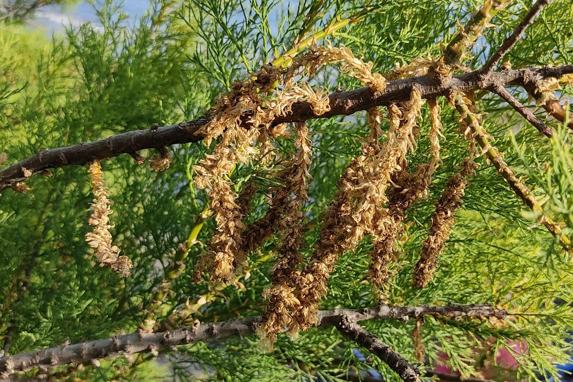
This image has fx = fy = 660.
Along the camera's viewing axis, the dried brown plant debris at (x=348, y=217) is 6 inches out.
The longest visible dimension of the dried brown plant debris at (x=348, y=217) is 3 inches.
